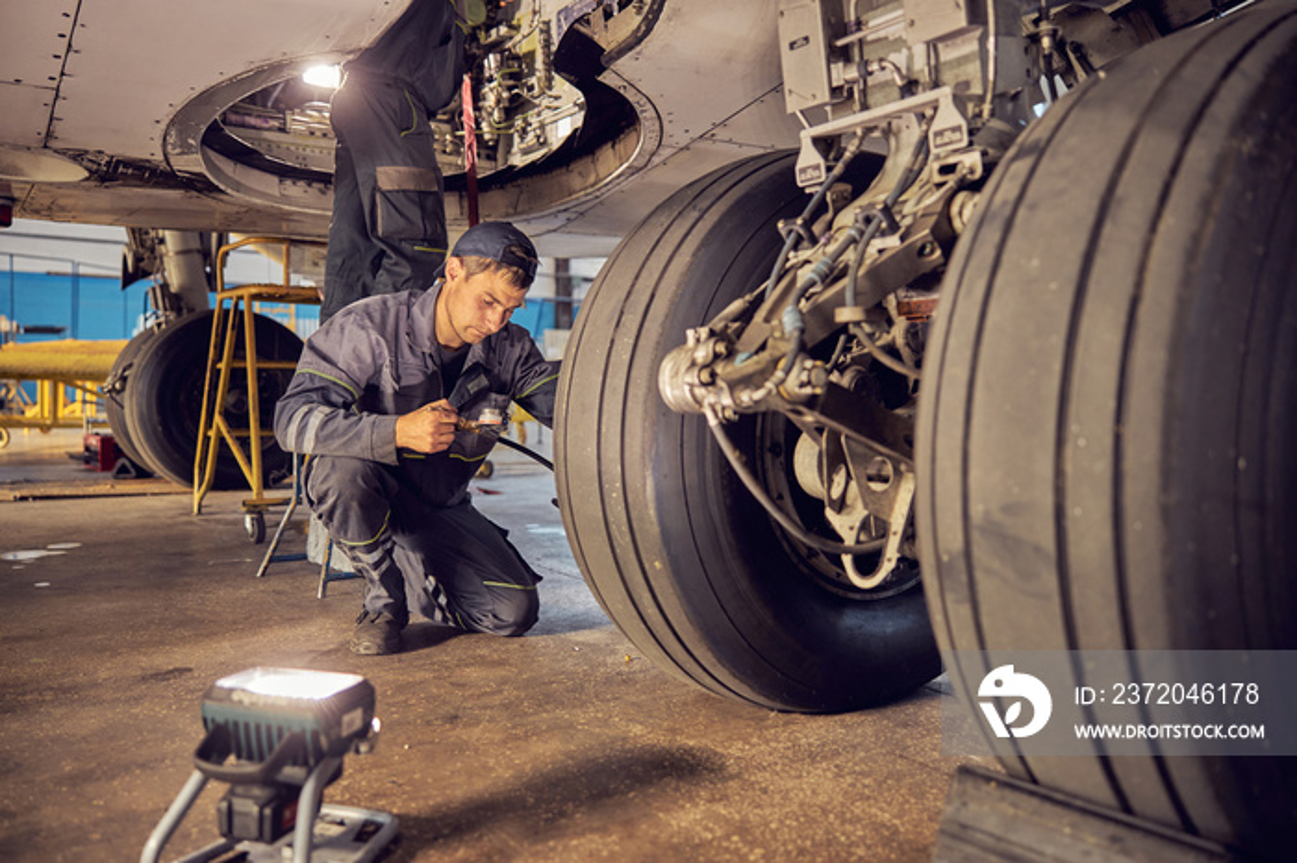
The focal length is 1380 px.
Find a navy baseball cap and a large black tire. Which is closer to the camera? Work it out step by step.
Navy baseball cap: at (499, 247), depth ≈ 349.5 cm
Large black tire: at (690, 493), depth ≈ 271.6 cm
Compare the depths: 271.6 < 349.5
Answer: large black tire
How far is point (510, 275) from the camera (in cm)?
351.0
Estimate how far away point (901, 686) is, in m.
3.004
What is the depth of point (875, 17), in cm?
279.8
